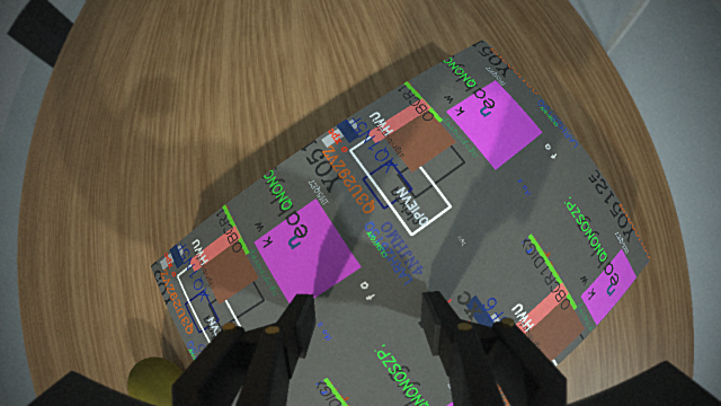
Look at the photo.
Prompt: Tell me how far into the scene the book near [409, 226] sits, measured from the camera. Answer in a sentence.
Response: In camera coordinates, the book near [409, 226] has a depth of 134 mm.

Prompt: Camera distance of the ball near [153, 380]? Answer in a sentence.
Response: The depth at the ball near [153, 380] is 122 mm.

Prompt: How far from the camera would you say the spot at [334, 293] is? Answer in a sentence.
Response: The spot at [334, 293] appears at a camera distance of 131 mm.

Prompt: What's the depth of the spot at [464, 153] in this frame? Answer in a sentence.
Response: The spot at [464, 153] is at a depth of 139 mm.

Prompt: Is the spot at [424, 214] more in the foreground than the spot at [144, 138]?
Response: Yes.

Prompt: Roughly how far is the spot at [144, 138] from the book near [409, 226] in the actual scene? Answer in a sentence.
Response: The spot at [144, 138] and the book near [409, 226] are 223 mm apart.

